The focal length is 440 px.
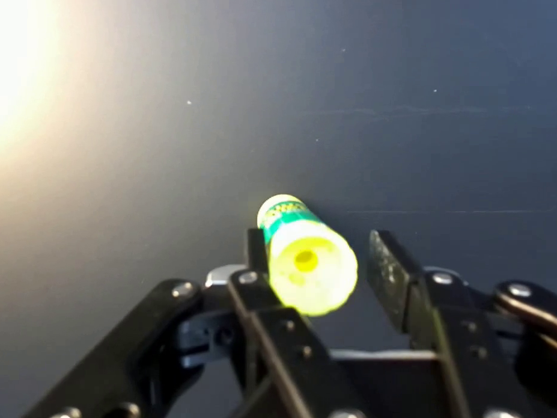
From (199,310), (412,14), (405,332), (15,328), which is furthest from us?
(15,328)

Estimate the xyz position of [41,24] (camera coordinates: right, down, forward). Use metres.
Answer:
(-0.141, -0.110, 0.251)

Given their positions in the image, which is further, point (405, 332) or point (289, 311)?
point (405, 332)

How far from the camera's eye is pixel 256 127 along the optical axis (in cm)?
25.8

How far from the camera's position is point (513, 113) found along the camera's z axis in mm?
258

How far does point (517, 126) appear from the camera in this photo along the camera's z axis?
259mm

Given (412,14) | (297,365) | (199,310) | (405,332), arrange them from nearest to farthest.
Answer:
(297,365) < (199,310) < (405,332) < (412,14)

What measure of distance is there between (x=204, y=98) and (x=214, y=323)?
0.173m

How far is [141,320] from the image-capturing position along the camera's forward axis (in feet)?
0.335

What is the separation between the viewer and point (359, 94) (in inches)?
10.06

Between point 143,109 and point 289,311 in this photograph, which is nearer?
point 289,311

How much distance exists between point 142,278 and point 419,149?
183mm

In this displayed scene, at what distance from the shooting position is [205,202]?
0.264 meters

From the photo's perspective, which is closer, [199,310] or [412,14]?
[199,310]

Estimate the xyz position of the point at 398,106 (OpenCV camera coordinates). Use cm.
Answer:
(6.7, -5.8, 25.7)

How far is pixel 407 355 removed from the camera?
101 mm

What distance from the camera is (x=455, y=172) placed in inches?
10.30

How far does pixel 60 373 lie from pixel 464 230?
26.7 centimetres

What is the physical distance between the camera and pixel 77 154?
0.852ft

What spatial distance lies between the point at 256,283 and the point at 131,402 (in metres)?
0.050

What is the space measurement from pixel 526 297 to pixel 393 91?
0.530ft

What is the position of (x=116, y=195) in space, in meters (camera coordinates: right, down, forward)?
(-0.099, -0.008, 0.263)

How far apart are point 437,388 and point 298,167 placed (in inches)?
7.14
